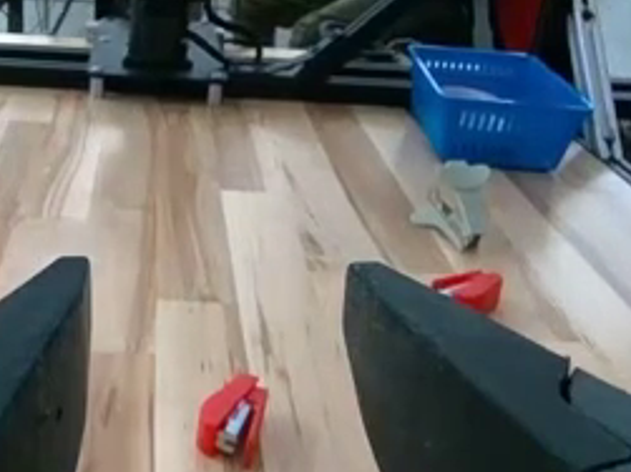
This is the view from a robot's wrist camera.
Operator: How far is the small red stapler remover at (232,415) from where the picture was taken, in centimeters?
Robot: around 34.1 centimeters
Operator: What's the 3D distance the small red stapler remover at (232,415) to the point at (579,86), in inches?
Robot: around 21.3 inches
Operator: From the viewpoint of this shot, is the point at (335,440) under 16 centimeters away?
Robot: no
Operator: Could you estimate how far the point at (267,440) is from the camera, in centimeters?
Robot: around 35.2 centimeters
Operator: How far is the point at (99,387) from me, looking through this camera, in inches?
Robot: around 14.2 inches
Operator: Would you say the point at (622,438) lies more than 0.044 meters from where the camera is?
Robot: yes
